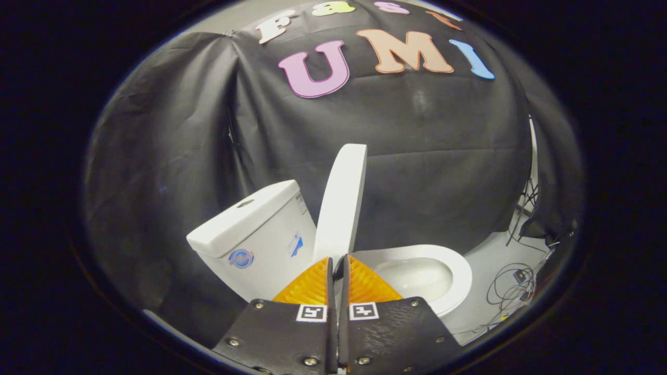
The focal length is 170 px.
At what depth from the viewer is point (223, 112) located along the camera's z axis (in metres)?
0.513

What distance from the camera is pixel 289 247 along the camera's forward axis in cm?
37.5

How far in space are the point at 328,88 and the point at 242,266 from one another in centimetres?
76.3

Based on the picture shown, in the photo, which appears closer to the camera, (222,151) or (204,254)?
(204,254)

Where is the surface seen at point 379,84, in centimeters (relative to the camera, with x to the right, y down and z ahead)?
(17.0, -51.0, 54.0)

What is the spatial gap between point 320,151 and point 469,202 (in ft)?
2.396

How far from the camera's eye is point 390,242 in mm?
798

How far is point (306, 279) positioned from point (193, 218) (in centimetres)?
55.5

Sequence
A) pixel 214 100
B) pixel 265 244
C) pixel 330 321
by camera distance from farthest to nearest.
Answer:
pixel 214 100
pixel 265 244
pixel 330 321

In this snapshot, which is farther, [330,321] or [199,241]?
[199,241]

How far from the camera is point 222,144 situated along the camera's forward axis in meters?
0.533

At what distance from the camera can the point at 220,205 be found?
0.502 m

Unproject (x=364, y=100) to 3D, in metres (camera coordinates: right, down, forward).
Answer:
(0.108, -0.433, 0.587)

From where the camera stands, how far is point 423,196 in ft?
2.195

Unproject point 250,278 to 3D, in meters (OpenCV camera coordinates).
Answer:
(-0.157, 0.176, 0.245)

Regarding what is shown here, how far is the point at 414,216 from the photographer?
715 millimetres

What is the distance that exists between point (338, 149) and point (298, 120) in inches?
9.56

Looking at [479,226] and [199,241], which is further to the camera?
[479,226]

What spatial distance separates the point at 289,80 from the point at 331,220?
0.818 meters

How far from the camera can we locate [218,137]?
0.503 metres

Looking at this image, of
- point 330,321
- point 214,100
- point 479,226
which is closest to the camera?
point 330,321

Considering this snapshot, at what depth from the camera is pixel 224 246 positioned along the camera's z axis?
0.215 m

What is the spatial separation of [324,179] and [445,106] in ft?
2.127
